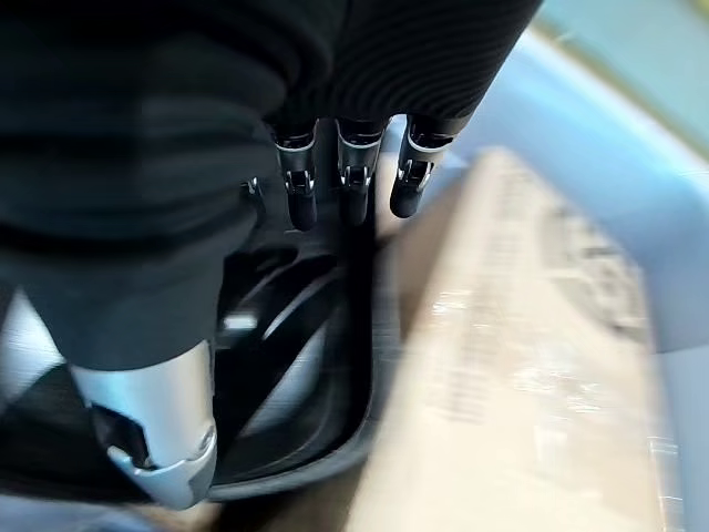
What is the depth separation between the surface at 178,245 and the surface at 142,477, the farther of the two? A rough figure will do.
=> 34 mm
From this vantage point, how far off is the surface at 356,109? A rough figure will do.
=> 94 mm
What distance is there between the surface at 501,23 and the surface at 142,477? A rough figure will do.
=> 138 mm
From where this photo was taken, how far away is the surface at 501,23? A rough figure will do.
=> 73 mm
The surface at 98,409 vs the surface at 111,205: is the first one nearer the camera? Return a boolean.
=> false
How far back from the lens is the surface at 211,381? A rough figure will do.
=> 94 mm
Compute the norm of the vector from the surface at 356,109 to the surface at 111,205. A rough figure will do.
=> 67 mm
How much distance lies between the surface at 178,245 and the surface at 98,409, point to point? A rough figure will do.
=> 50 mm
